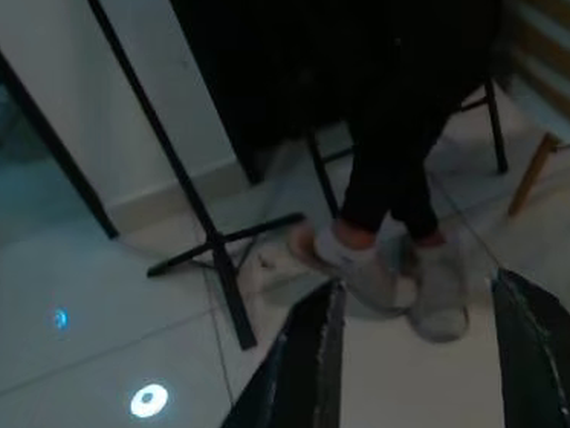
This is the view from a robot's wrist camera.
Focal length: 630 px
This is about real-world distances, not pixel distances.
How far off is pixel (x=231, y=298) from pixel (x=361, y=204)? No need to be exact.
0.34 meters
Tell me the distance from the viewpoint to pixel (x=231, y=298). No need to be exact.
1.22 meters
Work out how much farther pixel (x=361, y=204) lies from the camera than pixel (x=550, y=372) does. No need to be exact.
0.97 meters
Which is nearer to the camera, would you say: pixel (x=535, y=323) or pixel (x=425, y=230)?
Pixel (x=535, y=323)
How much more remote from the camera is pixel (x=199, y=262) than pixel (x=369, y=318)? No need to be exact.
0.22 meters
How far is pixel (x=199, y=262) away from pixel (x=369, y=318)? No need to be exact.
0.42 meters
